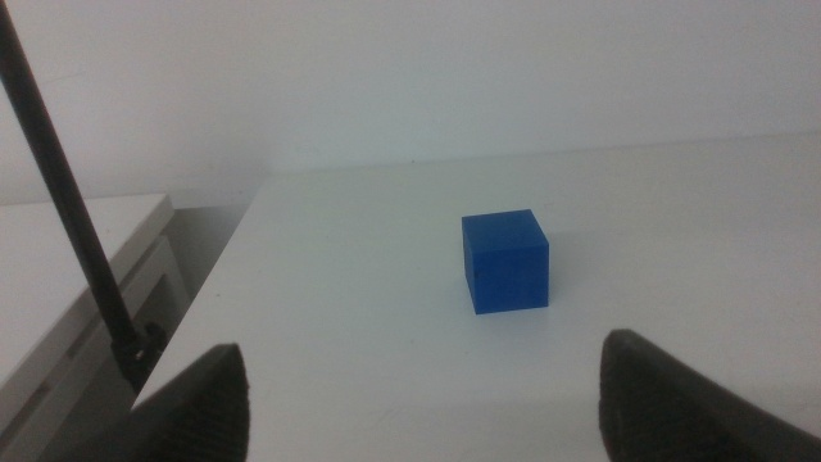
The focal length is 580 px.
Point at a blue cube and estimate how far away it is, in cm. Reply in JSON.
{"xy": [506, 244], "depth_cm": 37.5}
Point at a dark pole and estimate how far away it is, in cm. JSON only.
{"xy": [132, 347], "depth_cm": 50.8}
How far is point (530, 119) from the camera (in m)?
0.615
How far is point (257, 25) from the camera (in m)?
0.584
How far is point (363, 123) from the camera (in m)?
0.629
